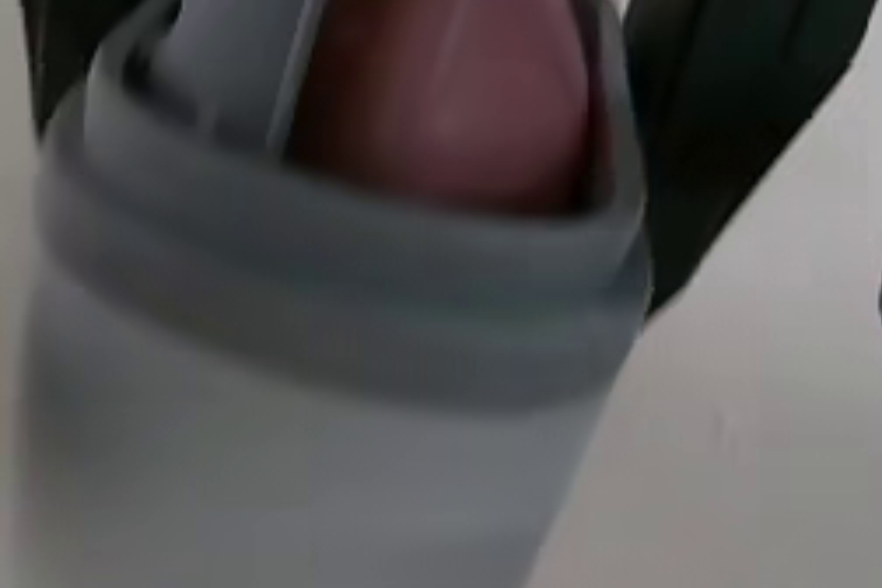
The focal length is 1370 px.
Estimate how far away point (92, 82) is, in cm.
9.7
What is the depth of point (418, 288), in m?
0.088
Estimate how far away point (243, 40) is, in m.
0.095
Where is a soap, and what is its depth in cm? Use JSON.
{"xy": [442, 92], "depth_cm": 9.5}
